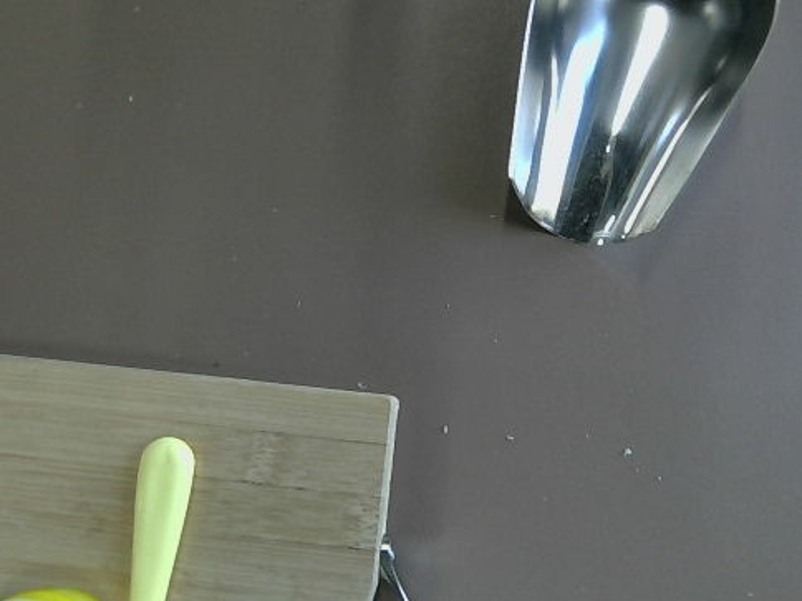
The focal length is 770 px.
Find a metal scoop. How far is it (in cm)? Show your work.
Pixel: (648, 24)
Opposite edges: (522, 68), (733, 96)
Size in the image = √((733 - 522)² + (96 - 68)²) = 213 px
Real size ≈ 9.0 cm
Depth = focal length · real size / size in the image = 770 · 9.0 / 213 = 32.5 cm
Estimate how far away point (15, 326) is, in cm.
34.8
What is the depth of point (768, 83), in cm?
34.5
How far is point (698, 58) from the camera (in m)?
0.326
